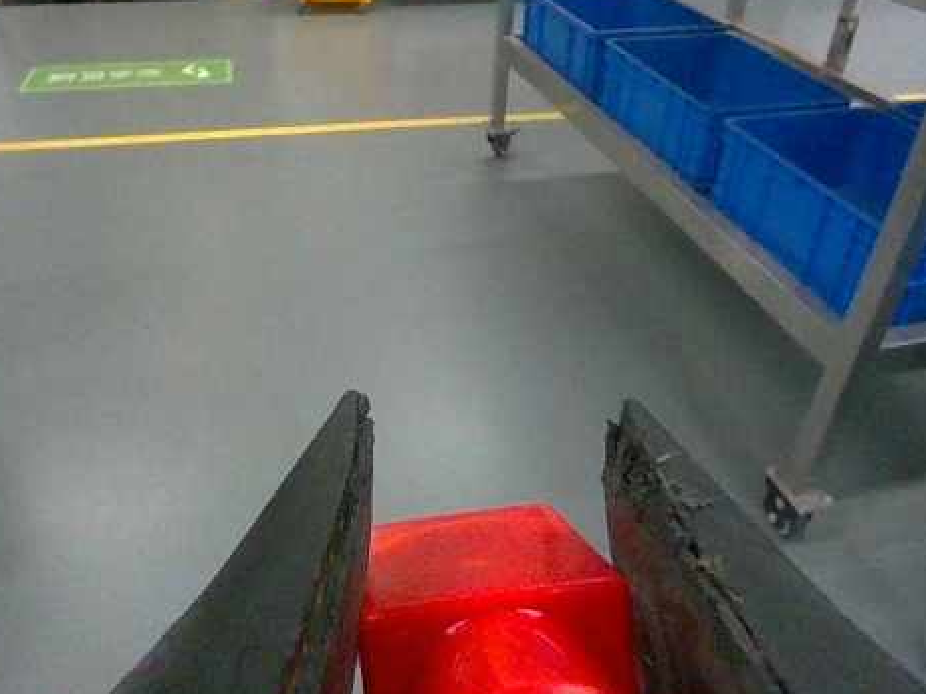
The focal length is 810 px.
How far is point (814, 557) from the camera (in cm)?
128.3
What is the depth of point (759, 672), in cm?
6.4
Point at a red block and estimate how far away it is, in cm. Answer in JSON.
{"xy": [497, 614], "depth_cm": 8.4}
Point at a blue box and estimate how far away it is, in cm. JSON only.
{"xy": [670, 89], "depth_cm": 154.8}
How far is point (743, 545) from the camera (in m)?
0.073
